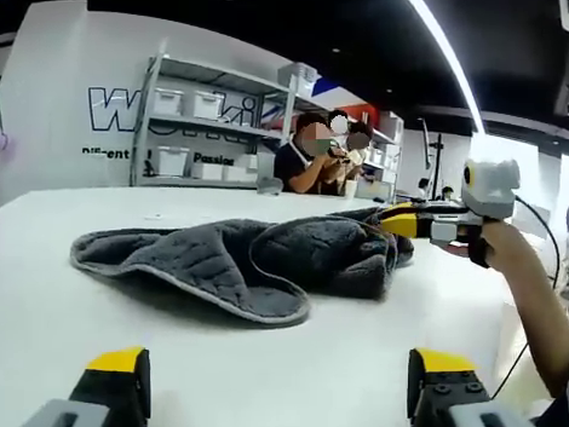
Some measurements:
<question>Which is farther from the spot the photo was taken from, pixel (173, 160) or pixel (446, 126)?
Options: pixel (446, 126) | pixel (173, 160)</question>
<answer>pixel (446, 126)</answer>
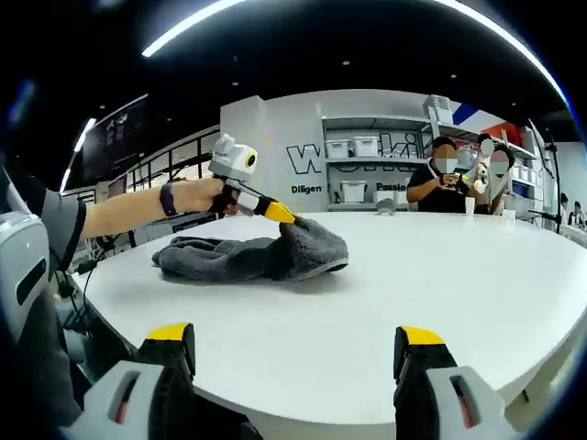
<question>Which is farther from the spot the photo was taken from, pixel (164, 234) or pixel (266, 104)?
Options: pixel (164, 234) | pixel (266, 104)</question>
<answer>pixel (266, 104)</answer>
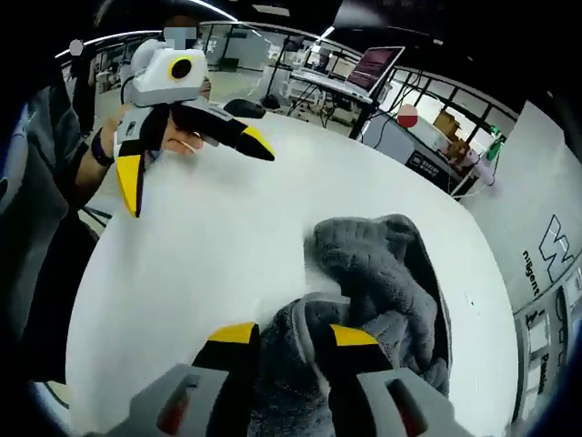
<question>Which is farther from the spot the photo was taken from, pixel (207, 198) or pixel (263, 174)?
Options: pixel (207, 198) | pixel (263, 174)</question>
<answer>pixel (263, 174)</answer>
